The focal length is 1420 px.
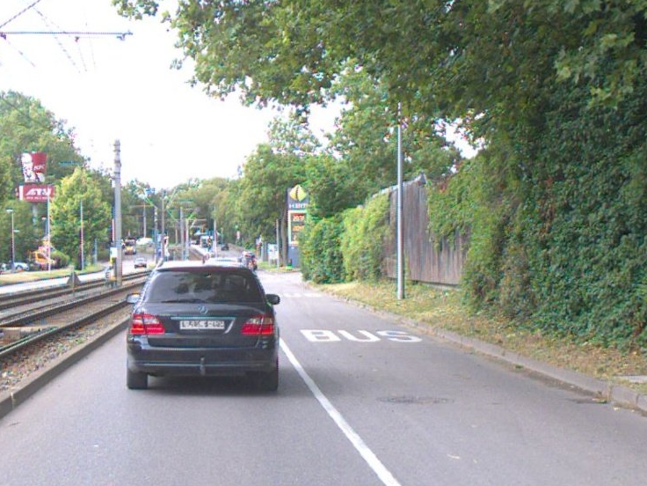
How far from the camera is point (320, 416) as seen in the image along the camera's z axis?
1429 centimetres

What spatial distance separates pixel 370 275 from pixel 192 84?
30602 mm

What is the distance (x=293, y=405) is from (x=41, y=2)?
16.5m

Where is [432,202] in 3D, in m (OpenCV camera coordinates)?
(3.20, -1.13, 41.89)

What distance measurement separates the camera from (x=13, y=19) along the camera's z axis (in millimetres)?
29362

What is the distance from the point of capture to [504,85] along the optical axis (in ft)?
91.8

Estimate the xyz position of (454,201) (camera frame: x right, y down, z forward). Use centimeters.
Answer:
(343, -104, 3763)

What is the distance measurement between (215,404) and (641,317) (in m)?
6.99

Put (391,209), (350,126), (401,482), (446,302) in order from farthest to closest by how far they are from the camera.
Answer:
1. (350,126)
2. (391,209)
3. (446,302)
4. (401,482)

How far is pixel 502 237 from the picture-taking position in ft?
96.0

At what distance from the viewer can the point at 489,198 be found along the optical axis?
31.2 m

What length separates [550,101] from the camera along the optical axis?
25.1 m

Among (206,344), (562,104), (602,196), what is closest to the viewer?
(206,344)

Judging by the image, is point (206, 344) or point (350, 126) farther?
point (350, 126)

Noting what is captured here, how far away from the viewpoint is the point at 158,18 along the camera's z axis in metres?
23.1

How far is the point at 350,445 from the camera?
12.0m

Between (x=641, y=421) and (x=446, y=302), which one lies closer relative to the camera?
(x=641, y=421)

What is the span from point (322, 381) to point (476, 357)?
5.49 meters

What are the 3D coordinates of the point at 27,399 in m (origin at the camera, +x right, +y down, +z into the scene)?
(-3.14, 1.57, 14.86)

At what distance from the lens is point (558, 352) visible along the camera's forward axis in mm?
20667

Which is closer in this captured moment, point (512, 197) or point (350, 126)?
point (512, 197)

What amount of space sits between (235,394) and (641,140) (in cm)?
700

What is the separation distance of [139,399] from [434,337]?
13.1m
